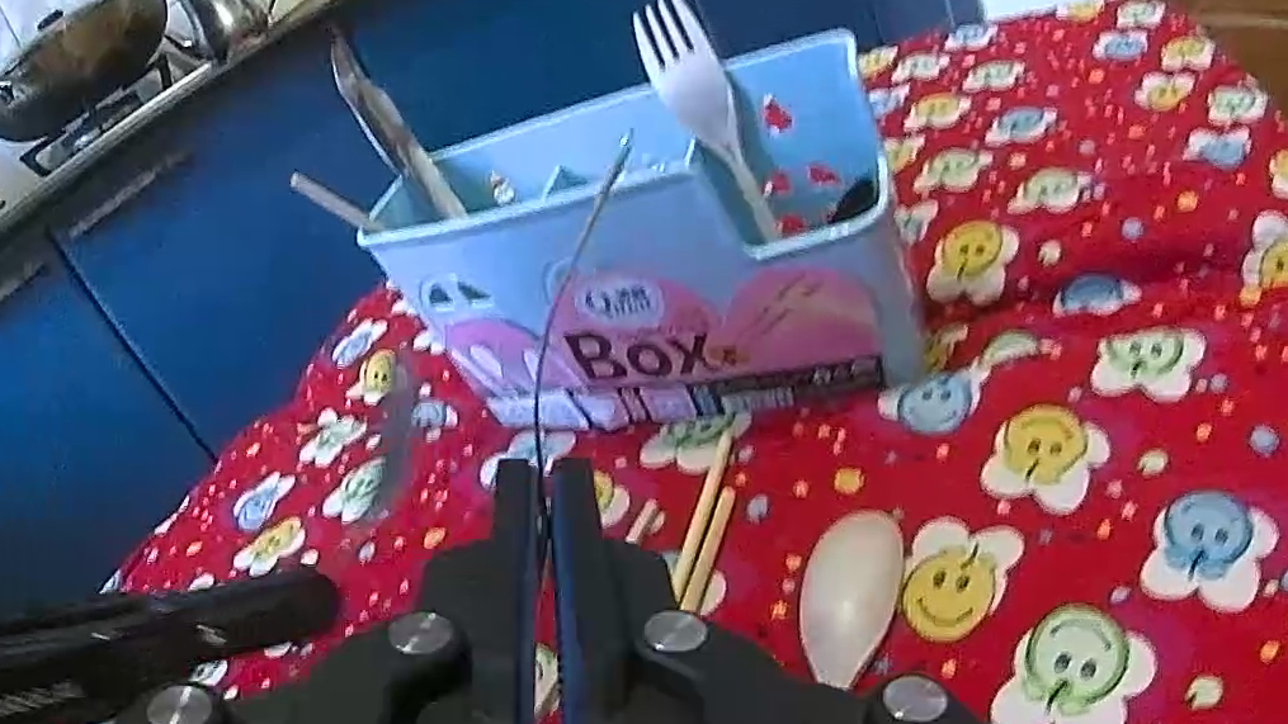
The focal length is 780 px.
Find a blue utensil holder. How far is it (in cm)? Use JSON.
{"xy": [684, 315], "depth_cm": 25.7}
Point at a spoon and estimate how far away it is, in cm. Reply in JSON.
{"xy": [853, 573], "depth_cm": 18.9}
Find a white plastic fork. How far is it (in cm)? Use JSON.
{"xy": [676, 57], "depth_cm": 26.8}
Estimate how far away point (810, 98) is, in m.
0.255
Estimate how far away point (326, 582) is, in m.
0.197
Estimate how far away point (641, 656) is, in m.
0.077
